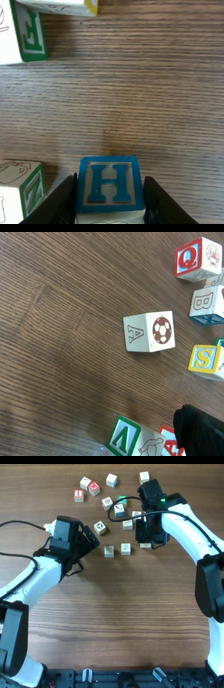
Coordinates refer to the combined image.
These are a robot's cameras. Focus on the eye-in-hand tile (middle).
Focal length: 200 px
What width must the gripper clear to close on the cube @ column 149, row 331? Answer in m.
0.041 m.
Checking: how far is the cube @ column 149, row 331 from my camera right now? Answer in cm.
15.4 cm.
